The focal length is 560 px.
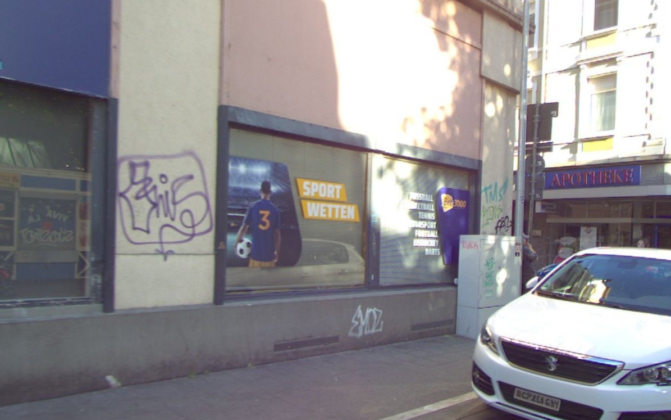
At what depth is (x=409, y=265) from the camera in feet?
25.8

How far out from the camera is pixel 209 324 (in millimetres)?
5457

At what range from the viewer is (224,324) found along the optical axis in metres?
5.57

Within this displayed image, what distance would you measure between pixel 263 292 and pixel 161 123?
6.53ft

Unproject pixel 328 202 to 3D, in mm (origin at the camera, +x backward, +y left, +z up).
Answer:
(-6750, 87, 88)

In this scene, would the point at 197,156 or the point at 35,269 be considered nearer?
the point at 35,269

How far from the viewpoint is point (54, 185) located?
489 centimetres

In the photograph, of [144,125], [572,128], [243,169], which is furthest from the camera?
[572,128]

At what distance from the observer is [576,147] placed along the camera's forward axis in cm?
2098

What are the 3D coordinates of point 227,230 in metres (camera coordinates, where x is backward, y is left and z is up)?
(-5.74, 1.11, -0.20)

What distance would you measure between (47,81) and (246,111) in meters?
1.89

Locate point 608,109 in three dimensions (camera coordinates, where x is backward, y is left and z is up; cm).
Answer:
(-2044, -989, 345)

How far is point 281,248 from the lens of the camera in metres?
6.23

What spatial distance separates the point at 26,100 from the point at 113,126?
0.72m

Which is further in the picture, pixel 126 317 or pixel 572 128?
pixel 572 128

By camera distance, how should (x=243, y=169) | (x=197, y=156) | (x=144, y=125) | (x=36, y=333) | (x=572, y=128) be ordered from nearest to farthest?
(x=36, y=333) < (x=144, y=125) < (x=197, y=156) < (x=243, y=169) < (x=572, y=128)

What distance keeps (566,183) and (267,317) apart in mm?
16437

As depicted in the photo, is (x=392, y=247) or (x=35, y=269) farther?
(x=392, y=247)

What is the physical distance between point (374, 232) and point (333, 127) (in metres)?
1.43

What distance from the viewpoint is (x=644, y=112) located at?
759 inches

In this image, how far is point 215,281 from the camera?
559cm

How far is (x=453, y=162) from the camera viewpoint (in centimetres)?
841

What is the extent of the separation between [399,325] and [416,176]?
6.70ft
